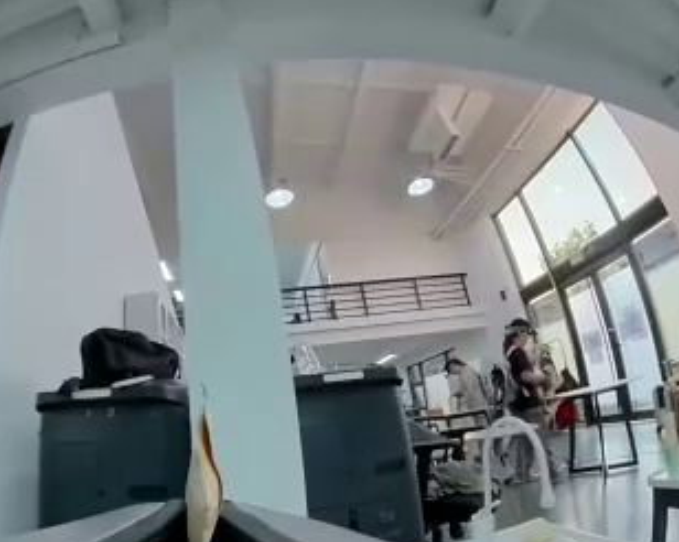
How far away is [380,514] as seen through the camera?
919mm

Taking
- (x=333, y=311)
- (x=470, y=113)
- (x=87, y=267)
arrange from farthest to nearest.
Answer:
1. (x=333, y=311)
2. (x=470, y=113)
3. (x=87, y=267)

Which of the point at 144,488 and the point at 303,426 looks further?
the point at 303,426

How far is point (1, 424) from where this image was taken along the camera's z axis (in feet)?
1.992

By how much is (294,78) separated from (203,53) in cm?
413.3

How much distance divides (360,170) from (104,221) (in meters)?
5.090

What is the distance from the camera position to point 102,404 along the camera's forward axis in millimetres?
742

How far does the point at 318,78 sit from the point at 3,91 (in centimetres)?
438.4

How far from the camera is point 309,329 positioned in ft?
21.268

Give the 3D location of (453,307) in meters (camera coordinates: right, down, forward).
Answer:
(2.304, 0.675, 7.087)

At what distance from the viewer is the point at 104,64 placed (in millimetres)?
1086

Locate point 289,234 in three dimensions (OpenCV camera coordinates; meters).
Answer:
(-0.938, -0.726, 6.656)

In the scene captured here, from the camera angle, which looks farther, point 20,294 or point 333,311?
point 333,311

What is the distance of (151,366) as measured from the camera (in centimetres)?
97.3

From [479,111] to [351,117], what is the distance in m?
2.106

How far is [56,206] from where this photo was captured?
123.4cm

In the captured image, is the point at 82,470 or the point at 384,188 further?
the point at 384,188

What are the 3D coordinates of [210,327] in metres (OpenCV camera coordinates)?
(-0.252, 0.109, 0.625)

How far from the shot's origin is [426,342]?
22.670ft

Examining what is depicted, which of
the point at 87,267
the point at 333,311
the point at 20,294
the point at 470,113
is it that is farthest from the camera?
the point at 333,311

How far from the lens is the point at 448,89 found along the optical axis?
5169 mm

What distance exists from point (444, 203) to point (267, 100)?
4.112 metres

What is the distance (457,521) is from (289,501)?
4.093ft
